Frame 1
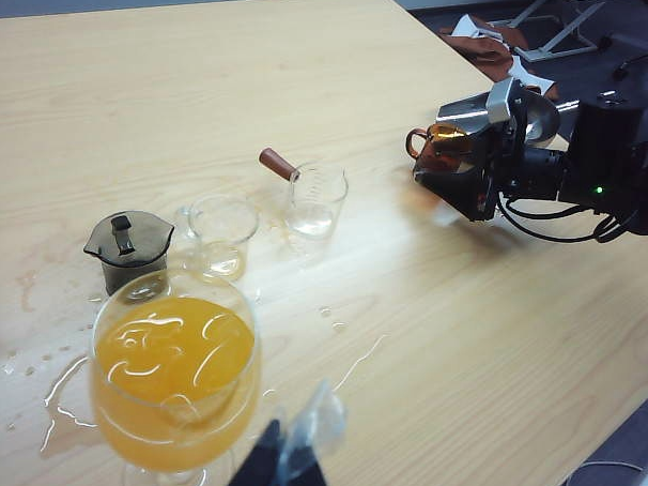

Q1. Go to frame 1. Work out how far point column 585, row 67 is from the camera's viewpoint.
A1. 2.680 meters.

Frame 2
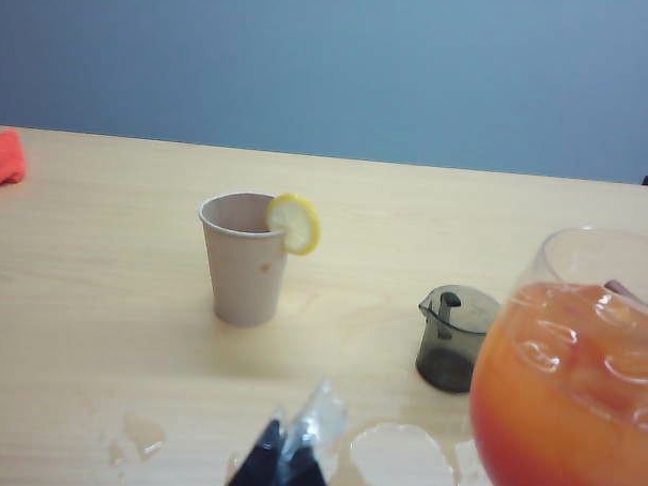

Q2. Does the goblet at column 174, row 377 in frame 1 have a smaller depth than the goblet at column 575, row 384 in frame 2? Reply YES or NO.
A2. NO.

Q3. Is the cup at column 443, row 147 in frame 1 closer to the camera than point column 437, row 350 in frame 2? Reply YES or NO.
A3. NO.

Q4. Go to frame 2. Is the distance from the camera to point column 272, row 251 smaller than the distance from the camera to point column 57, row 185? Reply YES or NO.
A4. YES.

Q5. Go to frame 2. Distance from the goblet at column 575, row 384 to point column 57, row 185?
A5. 0.608 meters.

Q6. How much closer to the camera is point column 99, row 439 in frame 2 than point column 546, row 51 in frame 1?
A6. 2.323 meters.

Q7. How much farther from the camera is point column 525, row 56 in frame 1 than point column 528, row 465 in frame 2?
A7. 2.452 meters.

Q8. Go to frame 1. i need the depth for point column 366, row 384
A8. 0.421 meters.

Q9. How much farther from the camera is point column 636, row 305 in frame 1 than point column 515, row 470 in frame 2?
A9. 0.400 meters.

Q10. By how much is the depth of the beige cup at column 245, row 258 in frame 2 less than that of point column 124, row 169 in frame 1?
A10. 0.156 meters.

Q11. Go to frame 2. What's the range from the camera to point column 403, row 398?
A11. 0.356 meters.

